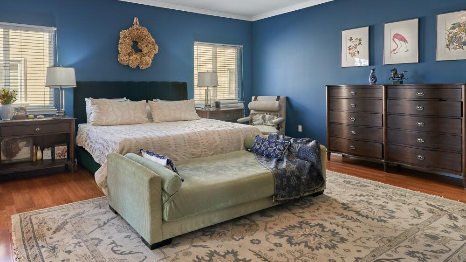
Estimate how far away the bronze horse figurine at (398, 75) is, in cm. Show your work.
Edges: (389, 78), (407, 78)
Physical size ≈ 26.0 cm
Size in pixels = 407 - 389 = 18 px
Focal length ≈ 330 px
Distance = focal length × physical size / size in pixels = 330 × 26.0 / 18 = 476.7 cm
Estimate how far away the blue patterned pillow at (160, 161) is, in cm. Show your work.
Edges: (140, 151), (177, 170)
Physical size ≈ 34.9 cm
Size in pixels = √((177 - 140)² + (170 - 151)²) = 42 px
Distance = focal length × physical size / size in pixels = 330 × 34.9 / 42 = 274.2 cm
